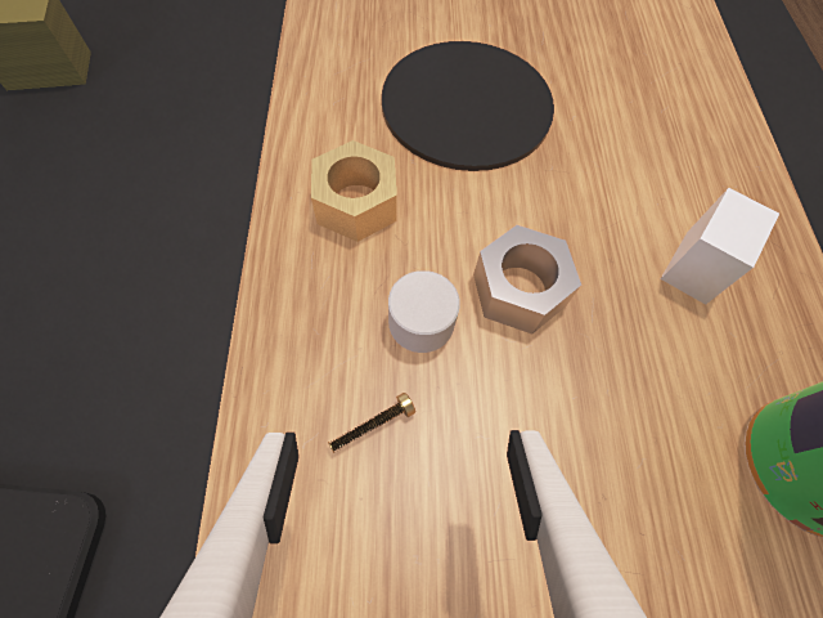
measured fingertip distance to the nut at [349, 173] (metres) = 0.152
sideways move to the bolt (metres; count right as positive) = -0.011
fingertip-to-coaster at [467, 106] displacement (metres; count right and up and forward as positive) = [+0.036, +0.052, +0.195]
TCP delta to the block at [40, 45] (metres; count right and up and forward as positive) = [-0.184, +0.082, +0.194]
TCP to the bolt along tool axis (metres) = 0.047
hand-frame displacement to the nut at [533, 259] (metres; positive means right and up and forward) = [+0.059, +0.001, +0.107]
